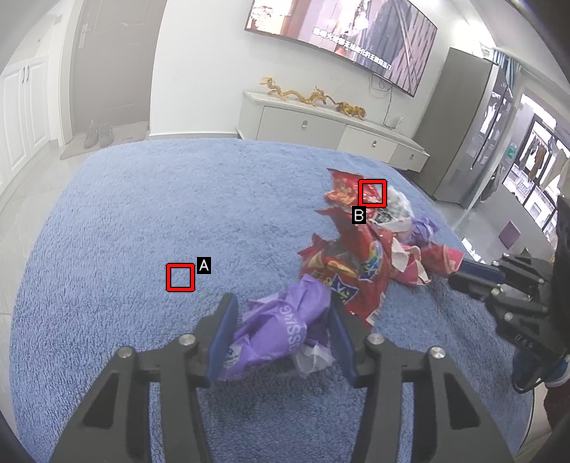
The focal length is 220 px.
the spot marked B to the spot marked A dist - 187 mm
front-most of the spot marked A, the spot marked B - The spot marked A
